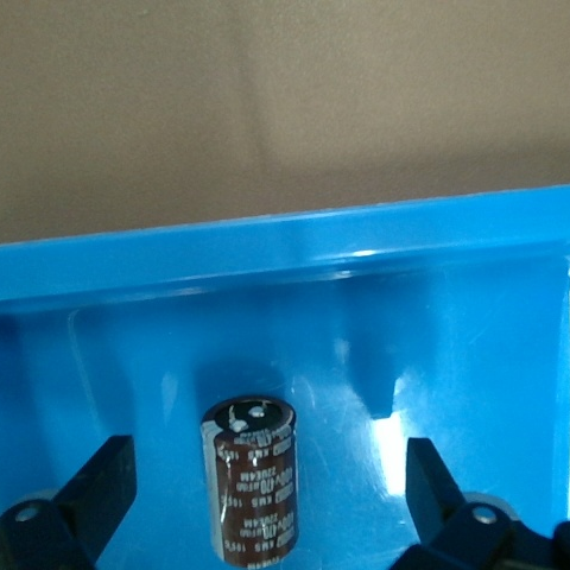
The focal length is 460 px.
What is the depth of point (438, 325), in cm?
15.7
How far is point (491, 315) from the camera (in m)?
0.157
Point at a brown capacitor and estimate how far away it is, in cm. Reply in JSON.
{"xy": [253, 476], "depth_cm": 13.5}
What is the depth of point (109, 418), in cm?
16.0
